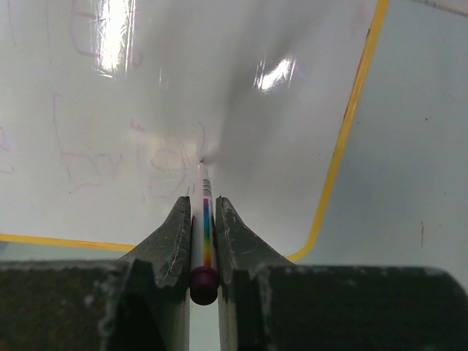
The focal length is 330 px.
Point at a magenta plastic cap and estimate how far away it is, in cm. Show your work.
Position in the image: (205, 282)
Edges: (204, 266), (204, 305)
Apparent size = 305 - 266 = 39 px
Physical size ≈ 1.0 cm
Depth = focal length × physical size / apparent size = 330 × 1.0 / 39 = 8.5 cm
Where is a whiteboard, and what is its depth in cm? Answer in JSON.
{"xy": [64, 88], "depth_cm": 21.0}
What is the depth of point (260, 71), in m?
0.207
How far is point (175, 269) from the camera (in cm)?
7.6
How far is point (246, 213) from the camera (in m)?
0.249
